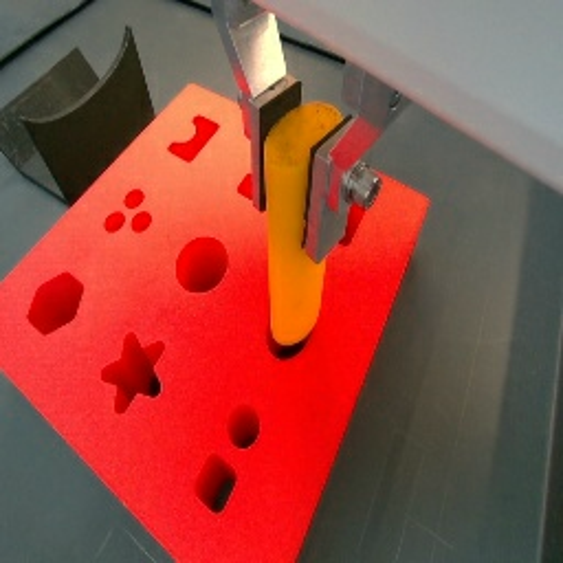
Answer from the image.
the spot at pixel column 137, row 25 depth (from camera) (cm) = 47
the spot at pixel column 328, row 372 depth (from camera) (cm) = 19
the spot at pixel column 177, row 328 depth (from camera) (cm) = 21
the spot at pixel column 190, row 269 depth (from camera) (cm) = 25
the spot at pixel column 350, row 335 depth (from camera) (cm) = 20
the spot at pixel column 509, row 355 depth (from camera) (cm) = 25
